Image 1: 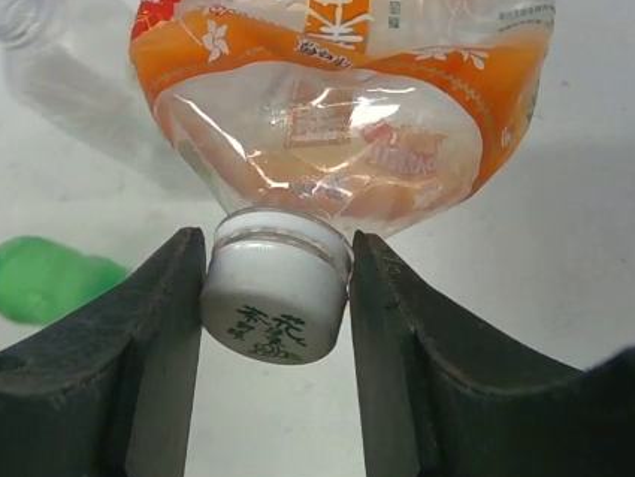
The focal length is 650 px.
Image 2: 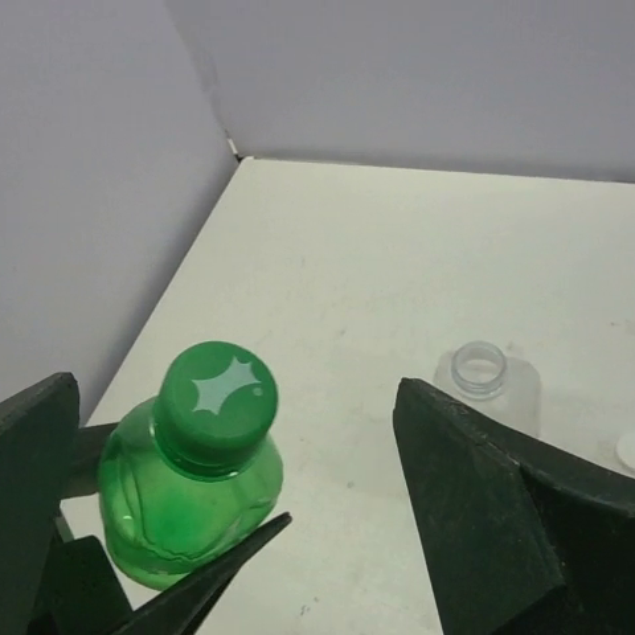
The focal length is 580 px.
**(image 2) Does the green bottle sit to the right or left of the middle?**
Left.

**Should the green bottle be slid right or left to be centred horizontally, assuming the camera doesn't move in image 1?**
Right.

